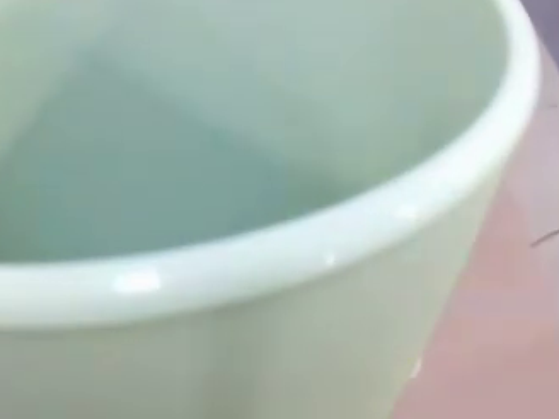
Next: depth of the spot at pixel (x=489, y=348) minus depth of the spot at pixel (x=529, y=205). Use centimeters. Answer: -108.3 cm
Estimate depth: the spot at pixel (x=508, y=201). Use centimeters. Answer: 50.9 cm
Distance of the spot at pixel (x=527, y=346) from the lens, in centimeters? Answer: 45.3 cm
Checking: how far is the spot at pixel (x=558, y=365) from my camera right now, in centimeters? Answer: 45.0 cm
